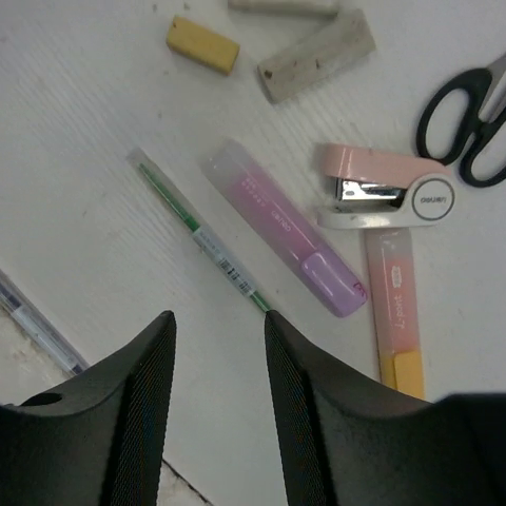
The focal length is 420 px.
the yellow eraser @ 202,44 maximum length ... 0.033m.
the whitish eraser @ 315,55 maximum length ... 0.056m.
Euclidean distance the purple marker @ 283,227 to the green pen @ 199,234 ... 0.046m.
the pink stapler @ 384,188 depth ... 0.206m.
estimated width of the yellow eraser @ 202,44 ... 0.014m.
